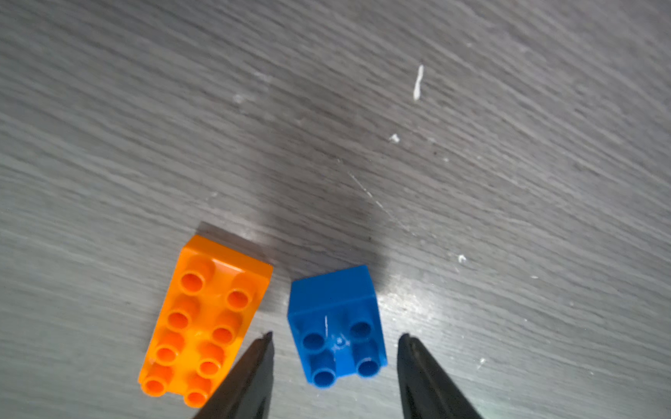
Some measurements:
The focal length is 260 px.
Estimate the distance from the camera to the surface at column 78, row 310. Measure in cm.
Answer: 9.9
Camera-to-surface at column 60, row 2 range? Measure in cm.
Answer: 7.0
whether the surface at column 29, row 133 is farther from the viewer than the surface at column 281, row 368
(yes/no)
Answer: No.
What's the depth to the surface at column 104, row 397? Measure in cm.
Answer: 11.4
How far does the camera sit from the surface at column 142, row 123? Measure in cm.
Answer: 8.1
